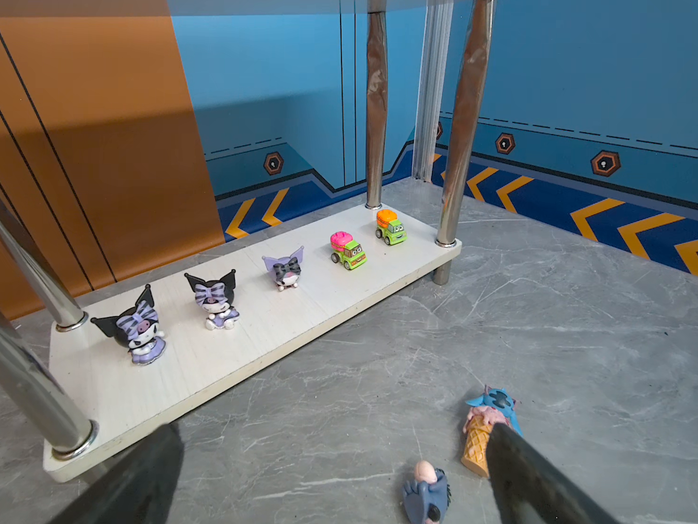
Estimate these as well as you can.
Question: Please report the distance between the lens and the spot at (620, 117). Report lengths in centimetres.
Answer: approx. 58.7 cm

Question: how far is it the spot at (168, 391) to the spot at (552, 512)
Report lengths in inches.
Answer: approx. 11.7 in

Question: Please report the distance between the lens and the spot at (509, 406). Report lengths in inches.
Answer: approx. 12.0 in

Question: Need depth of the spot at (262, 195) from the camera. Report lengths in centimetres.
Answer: approx. 66.9 cm

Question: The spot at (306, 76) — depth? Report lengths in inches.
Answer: approx. 24.7 in

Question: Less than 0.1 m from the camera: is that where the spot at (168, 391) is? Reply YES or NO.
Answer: NO

